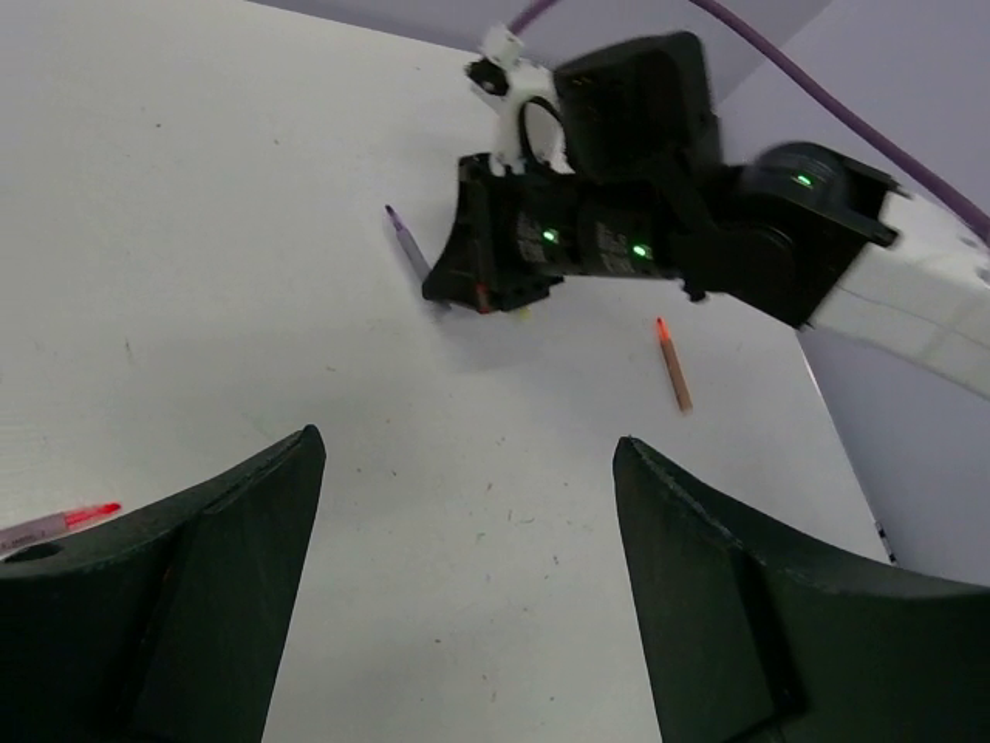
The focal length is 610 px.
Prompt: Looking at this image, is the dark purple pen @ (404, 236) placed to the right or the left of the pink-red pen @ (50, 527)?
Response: Right

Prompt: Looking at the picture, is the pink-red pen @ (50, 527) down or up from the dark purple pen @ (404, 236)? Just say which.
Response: Down

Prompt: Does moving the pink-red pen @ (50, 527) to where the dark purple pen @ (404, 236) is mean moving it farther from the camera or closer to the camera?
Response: Farther

